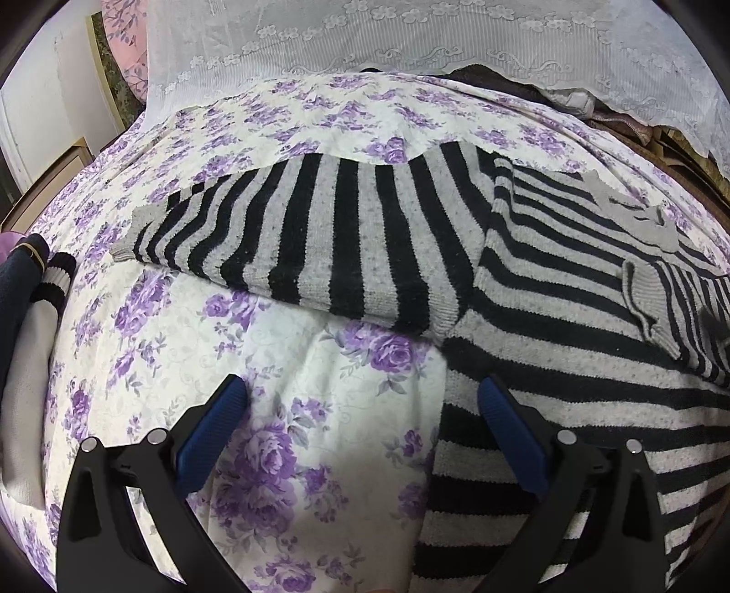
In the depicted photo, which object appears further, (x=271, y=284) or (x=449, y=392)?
(x=271, y=284)

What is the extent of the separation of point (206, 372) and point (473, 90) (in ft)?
1.669

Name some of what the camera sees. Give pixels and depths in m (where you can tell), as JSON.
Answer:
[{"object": "white-banded cuff", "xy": [46, 283]}, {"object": "grey cuff", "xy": [639, 292]}, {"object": "white lace cloth", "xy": [410, 36]}, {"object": "floral bedsheet", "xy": [283, 402], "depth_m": 0.116}, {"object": "striped sweater", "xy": [570, 365], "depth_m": 0.107}]

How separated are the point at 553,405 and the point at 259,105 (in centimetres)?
57.0

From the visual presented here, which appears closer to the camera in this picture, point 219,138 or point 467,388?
point 467,388

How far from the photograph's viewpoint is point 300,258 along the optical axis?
14.3 centimetres

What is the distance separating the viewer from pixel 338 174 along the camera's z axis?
7.18 inches

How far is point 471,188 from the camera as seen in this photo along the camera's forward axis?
163 mm

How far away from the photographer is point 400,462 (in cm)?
10.0

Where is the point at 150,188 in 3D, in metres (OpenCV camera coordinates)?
(-0.263, -0.140, 0.257)

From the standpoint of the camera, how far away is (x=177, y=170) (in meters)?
0.270

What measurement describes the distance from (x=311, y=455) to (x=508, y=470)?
0.081m

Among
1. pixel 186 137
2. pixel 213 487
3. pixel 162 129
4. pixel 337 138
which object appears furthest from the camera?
pixel 162 129

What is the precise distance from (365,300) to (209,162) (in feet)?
0.911

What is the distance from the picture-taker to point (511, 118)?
0.960 ft

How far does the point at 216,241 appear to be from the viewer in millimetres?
156

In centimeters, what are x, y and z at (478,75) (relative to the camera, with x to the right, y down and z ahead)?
(23.6, -45.0, 39.0)

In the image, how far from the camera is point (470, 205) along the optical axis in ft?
0.516
